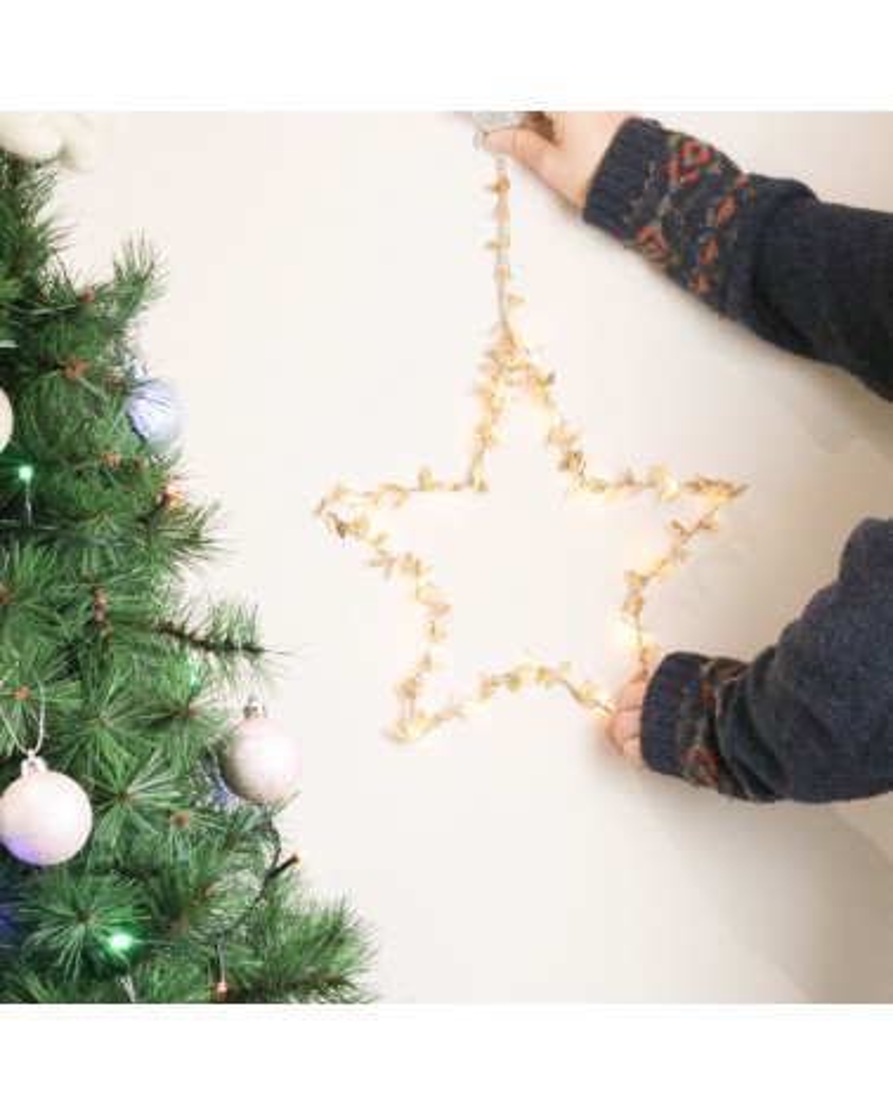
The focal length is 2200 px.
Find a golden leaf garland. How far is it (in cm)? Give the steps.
Position in the image: (570, 459)
Endpoints: (466, 714), (504, 161)
Span in pixels = sqrt((504 - 466)**2 + (714 - 161)**2) = 554 px
Real span ~ 45.5 cm
Distance from the camera = focal length * real span / span in pixels = 2200 * 45.5 / 554 = 180.7 cm
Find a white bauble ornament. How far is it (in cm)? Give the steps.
Position in the image: (261, 759)
Endpoints: (251, 700), (268, 804)
Span in pixels = sqrt((268 - 251)**2 + (804 - 700)**2) = 105 px
Real span ~ 6.7 cm
Distance from the camera = focal length * real span / span in pixels = 2200 * 6.7 / 105 = 140.4 cm
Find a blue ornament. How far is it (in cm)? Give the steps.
Position in the image: (154, 409)
Endpoints: (138, 364), (168, 445)
Span in pixels = sqrt((168 - 138)**2 + (445 - 364)**2) = 86 px
Real span ~ 5.6 cm
Distance from the camera = focal length * real span / span in pixels = 2200 * 5.6 / 86 = 143.3 cm
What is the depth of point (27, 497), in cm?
136.6
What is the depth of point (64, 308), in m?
1.35
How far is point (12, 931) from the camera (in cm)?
140.7
